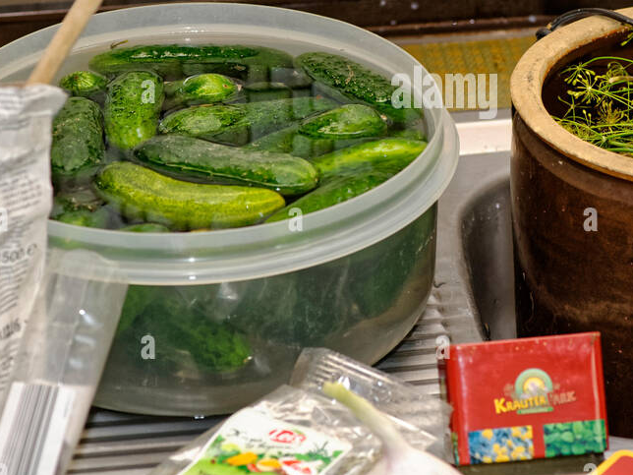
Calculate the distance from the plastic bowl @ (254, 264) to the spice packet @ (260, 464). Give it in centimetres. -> 11.3 centimetres
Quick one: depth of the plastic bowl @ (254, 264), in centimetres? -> 119.8 centimetres
